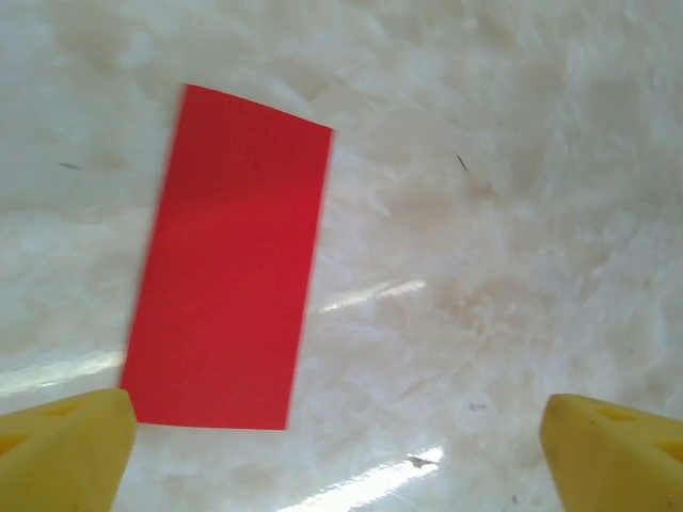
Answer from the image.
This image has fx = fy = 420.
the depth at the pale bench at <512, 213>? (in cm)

approx. 31.1 cm

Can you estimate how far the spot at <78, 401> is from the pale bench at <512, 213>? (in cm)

approx. 29.9 cm

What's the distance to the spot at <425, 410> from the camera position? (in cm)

approx. 27.5 cm

